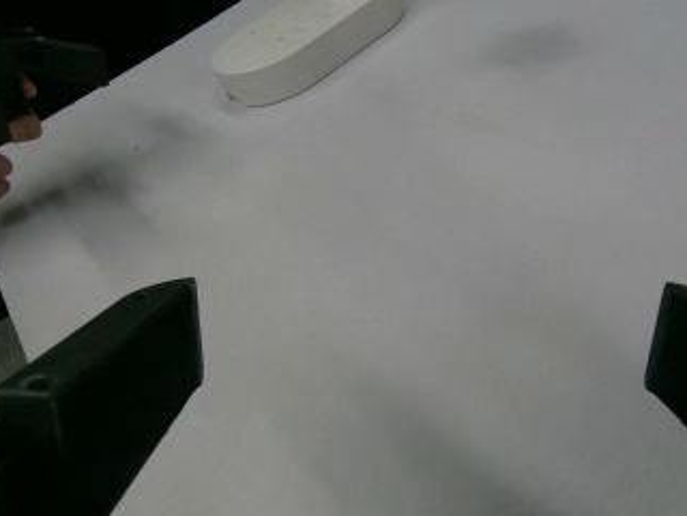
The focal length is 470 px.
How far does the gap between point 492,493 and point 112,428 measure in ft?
0.39

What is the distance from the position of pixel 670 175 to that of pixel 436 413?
0.14 metres

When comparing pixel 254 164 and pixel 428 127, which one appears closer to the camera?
pixel 428 127

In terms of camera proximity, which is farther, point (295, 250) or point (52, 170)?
point (52, 170)

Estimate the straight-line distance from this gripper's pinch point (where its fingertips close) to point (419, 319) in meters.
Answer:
0.09

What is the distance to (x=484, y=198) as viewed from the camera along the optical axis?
8.77 inches

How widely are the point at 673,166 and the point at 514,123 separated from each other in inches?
3.28

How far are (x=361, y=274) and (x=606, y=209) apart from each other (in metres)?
0.11

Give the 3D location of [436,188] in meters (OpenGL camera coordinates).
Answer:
(0.049, 0.036, -0.240)

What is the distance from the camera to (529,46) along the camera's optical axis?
0.966 feet

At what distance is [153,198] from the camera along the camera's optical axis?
33.8cm

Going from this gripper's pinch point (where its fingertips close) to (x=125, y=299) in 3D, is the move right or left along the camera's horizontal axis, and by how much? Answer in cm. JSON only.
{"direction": "left", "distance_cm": 5.5}

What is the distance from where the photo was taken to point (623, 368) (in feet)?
0.49

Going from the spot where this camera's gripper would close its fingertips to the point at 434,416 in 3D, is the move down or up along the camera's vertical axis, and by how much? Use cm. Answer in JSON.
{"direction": "down", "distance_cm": 5.0}

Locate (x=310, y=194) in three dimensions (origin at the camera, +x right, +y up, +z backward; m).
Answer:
(-0.019, 0.037, -0.275)

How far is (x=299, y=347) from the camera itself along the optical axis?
206 millimetres

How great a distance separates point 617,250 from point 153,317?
0.566ft

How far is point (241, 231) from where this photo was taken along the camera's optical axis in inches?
10.87

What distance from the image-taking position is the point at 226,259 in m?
0.26

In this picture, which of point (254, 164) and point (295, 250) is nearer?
point (295, 250)

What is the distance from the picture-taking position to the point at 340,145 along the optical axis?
29.8cm

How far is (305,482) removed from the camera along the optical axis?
0.17 meters

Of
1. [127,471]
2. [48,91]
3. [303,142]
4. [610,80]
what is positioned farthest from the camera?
[48,91]

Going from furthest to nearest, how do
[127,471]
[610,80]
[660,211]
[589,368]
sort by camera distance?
[610,80]
[660,211]
[589,368]
[127,471]

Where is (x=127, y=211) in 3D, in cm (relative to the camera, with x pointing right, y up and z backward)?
(-15.1, 3.2, -33.7)

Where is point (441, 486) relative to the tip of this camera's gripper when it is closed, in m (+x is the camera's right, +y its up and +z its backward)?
(0.015, -0.068, -0.037)

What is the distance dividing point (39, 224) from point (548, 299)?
36.9 centimetres
